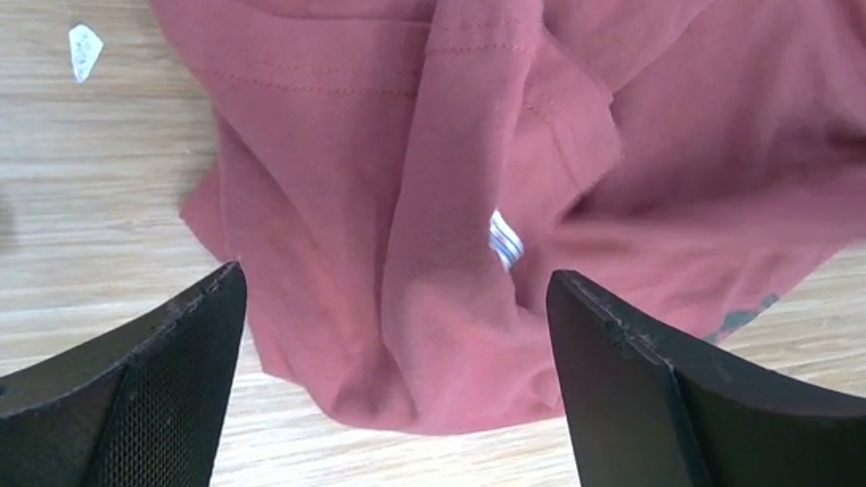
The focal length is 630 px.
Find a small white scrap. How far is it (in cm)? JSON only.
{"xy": [86, 46], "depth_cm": 18.7}
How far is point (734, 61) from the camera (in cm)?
26.4
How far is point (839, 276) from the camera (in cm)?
32.4
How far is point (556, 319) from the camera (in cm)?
14.1
